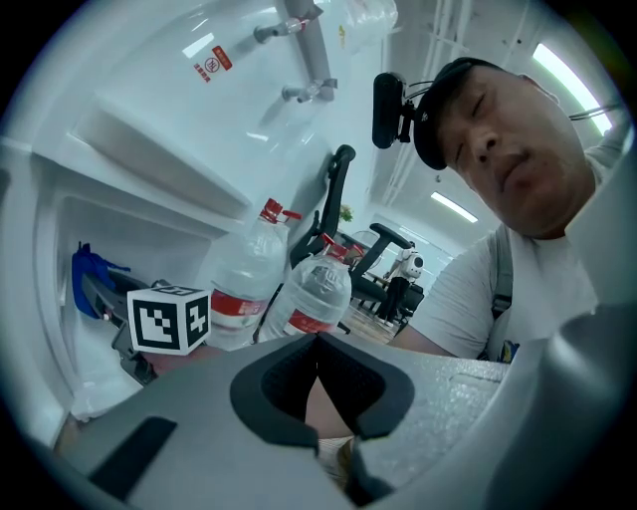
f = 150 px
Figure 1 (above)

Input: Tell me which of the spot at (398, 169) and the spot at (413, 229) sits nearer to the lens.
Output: The spot at (398, 169) is closer to the camera.
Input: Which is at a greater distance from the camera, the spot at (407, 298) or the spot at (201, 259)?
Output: The spot at (407, 298), I'd say.
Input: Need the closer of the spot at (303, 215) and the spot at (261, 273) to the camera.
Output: Going with the spot at (261, 273).
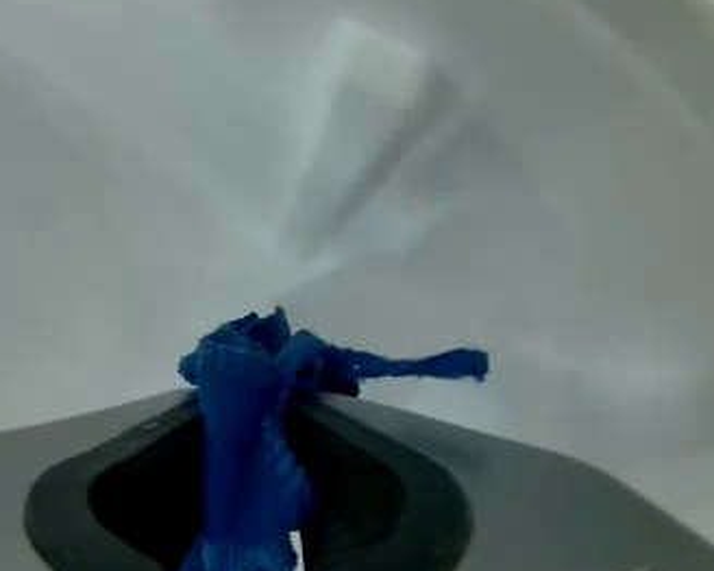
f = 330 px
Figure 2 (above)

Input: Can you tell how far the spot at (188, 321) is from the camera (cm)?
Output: That's 15.5 centimeters.
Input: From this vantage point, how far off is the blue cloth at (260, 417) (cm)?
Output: Around 9.2 centimeters.
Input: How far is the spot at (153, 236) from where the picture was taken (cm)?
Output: 14.7 centimeters, roughly.
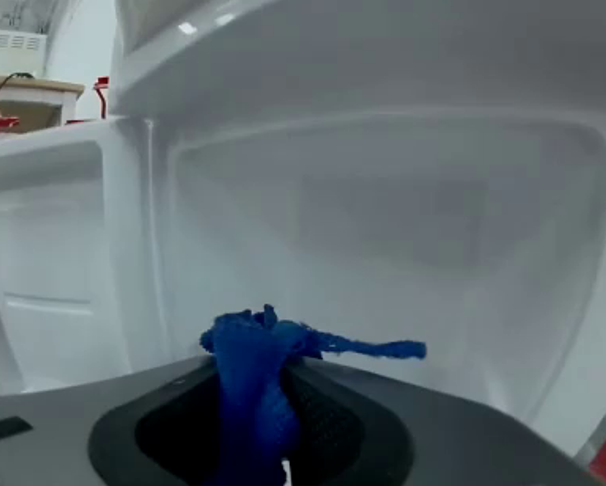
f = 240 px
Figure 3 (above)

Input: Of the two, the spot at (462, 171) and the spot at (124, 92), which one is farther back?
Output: The spot at (462, 171) is deeper.
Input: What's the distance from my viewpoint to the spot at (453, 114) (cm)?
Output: Its depth is about 19.4 centimeters.
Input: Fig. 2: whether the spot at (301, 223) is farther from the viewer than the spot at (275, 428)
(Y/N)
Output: Y
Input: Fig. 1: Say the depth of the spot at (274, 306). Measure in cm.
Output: Close to 52.8 centimeters.
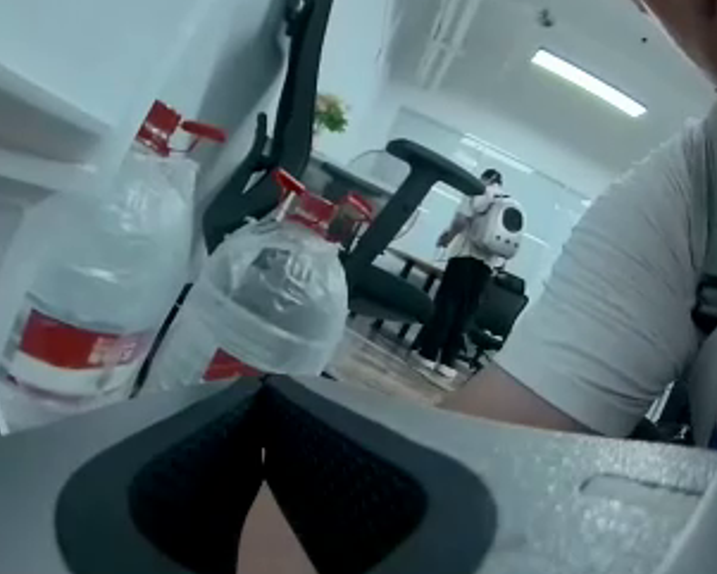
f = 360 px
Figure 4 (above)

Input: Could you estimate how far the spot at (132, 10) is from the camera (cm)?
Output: 16.8 centimeters.
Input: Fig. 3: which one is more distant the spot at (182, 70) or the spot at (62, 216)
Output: The spot at (62, 216) is the more distant one.
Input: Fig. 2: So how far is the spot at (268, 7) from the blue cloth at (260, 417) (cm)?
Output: Looks like 19.0 centimeters.
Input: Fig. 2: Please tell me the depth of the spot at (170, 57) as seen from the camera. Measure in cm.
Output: Depth: 12.9 centimeters.
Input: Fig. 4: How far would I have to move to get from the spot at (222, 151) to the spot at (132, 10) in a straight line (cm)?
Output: Looks like 82.0 centimeters.
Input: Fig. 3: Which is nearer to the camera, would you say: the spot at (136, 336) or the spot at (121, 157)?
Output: The nearer one is the spot at (121, 157).
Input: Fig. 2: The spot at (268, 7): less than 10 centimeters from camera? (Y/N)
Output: N
